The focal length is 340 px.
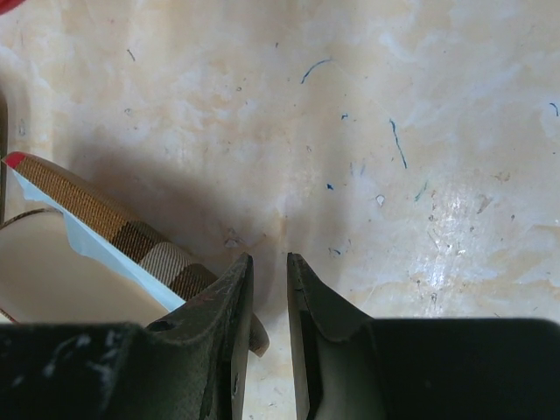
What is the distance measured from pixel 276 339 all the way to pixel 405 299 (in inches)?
2.99

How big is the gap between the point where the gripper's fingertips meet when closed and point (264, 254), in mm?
42

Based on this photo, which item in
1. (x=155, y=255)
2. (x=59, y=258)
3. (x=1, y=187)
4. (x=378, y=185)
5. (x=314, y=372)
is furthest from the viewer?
(x=1, y=187)

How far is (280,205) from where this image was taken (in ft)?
0.60

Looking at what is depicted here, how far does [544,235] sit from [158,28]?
0.22 metres

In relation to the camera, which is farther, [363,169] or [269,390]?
[269,390]

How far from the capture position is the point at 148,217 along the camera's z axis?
20.4 cm

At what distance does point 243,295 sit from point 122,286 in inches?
4.79

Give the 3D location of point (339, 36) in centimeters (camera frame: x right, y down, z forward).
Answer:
(2.8, -8.5, 16.3)

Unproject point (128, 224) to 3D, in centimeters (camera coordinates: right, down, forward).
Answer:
(-6.6, 0.5, 14.9)

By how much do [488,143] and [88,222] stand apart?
183 millimetres

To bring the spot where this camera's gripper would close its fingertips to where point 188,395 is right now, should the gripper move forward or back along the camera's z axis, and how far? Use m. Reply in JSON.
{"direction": "back", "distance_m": 0.094}

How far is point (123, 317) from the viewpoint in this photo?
19.9 cm

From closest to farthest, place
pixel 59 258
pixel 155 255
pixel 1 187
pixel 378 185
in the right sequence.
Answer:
pixel 155 255
pixel 378 185
pixel 59 258
pixel 1 187

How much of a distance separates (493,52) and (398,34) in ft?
0.14

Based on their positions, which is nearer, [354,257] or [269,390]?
[354,257]

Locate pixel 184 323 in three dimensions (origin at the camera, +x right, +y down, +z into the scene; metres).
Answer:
(-0.021, 0.024, 0.075)

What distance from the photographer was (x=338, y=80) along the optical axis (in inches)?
6.56

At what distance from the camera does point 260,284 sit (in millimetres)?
194

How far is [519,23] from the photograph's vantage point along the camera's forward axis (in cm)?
14.6

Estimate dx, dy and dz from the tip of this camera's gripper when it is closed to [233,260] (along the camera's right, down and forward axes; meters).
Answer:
(-0.023, 0.007, 0.046)

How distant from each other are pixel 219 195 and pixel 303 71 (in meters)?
0.08

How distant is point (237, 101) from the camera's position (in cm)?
18.0

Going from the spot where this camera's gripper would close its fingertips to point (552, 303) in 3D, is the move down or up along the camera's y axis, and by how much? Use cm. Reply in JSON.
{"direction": "down", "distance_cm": 2.3}

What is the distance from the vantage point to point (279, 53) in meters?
0.17

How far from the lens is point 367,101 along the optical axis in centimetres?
16.5
